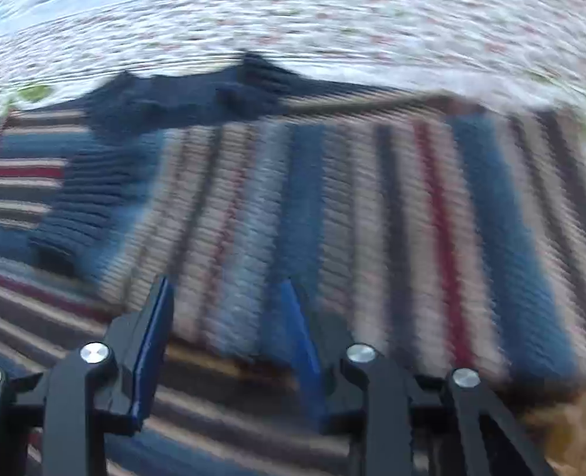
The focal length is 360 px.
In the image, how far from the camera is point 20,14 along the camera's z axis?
430 millimetres

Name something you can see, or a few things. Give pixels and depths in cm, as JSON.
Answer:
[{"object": "sleeve", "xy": [401, 225], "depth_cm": 17.7}]

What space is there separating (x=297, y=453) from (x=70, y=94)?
1.201 ft

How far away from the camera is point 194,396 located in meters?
0.17

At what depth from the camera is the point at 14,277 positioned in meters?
0.20

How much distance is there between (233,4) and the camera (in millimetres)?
306

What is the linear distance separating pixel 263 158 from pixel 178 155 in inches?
2.14

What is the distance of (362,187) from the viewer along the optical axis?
0.19 meters

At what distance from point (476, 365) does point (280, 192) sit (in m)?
0.13

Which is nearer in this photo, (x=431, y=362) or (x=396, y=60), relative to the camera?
(x=431, y=362)

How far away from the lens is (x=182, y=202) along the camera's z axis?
197mm

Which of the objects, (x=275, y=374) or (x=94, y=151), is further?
(x=94, y=151)

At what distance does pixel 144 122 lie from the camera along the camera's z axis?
0.24 metres

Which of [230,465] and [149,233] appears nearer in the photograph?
[230,465]

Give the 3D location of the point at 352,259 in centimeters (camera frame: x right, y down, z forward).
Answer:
(2.9, 1.1, 17.4)

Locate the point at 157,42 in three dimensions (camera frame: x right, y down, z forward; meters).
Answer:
(-0.129, -0.195, 0.301)

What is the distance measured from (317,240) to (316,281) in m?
0.02

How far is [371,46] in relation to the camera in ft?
0.82
